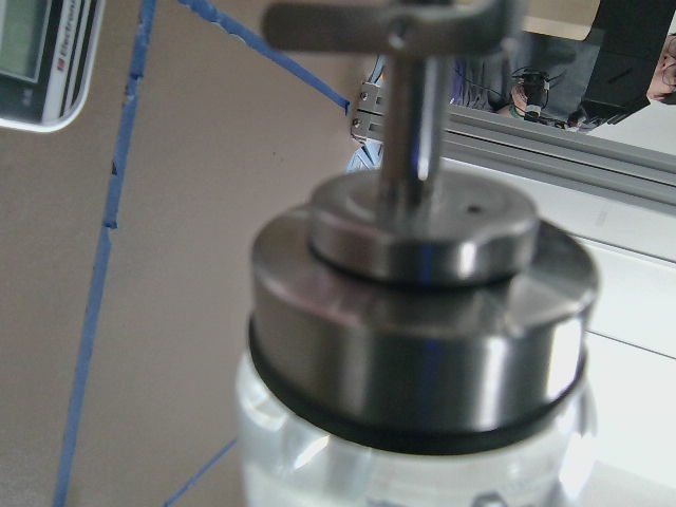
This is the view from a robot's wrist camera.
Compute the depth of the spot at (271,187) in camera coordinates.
44.7 cm
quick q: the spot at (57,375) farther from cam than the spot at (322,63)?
no
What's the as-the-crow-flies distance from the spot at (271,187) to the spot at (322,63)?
13.4 cm
